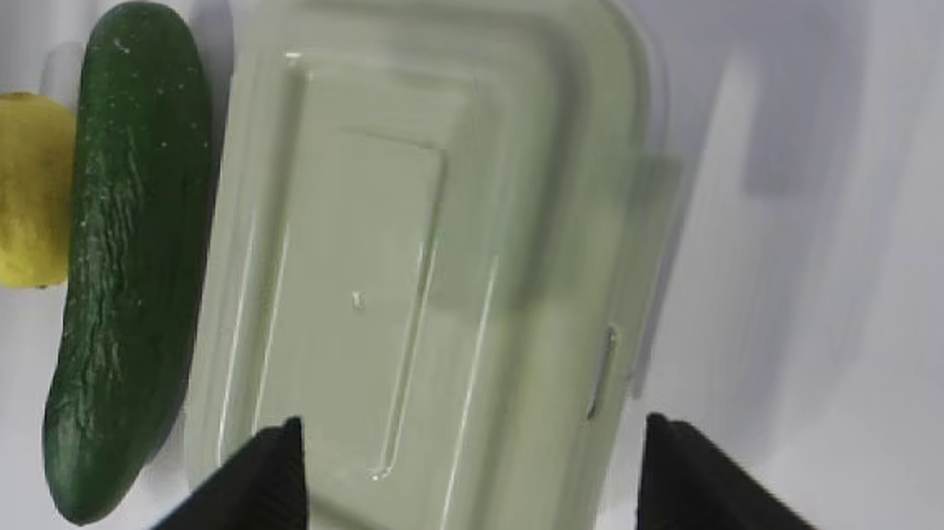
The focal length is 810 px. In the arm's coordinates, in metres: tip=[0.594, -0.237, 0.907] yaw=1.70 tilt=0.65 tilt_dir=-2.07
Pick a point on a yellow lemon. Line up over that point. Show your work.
Yellow lemon: pixel (14, 156)
Going straight down, the gripper lands at: (560, 431)
Offset right in the picture ≈ -0.209 m
Offset up in the picture ≈ 0.066 m
Picture right, in the arm's axes = (cos(yaw), sin(yaw)) = (cos(1.70), sin(1.70)) = (-0.129, 0.992)
Picture up, in the arm's axes = (-sin(yaw), cos(yaw)) = (-0.992, -0.129)
Move = offset right * picture right + offset up * picture up = -0.209 * (-0.129, 0.992) + 0.066 * (-0.992, -0.129) = (-0.039, -0.216) m
Goal = tip + move = (0.594, -0.237) + (-0.039, -0.216) = (0.555, -0.453) m
Length of the move = sqrt((-0.039)^2 + (-0.216)^2) = 0.219 m
Already lined up (within 0.02 m)? 0.219 >= 0.02, so no
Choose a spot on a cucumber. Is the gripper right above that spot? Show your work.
Cucumber: pixel (143, 143)
Going straight down, the gripper lands at: (560, 431)
Offset right in the picture ≈ -0.146 m
Offset up in the picture ≈ 0.065 m
Picture right, in the arm's axes = (cos(yaw), sin(yaw)) = (cos(1.70), sin(1.70)) = (-0.129, 0.992)
Picture up, in the arm's axes = (-sin(yaw), cos(yaw)) = (-0.992, -0.129)
Move = offset right * picture right + offset up * picture up = -0.146 * (-0.129, 0.992) + 0.065 * (-0.992, -0.129) = (-0.046, -0.153) m
Goal = tip + move = (0.594, -0.237) + (-0.046, -0.153) = (0.548, -0.390) m
Length of the move = sqrt((-0.046)^2 + (-0.153)^2) = 0.160 m
Lined up (within 0.02 m)? 0.160 >= 0.02, so no
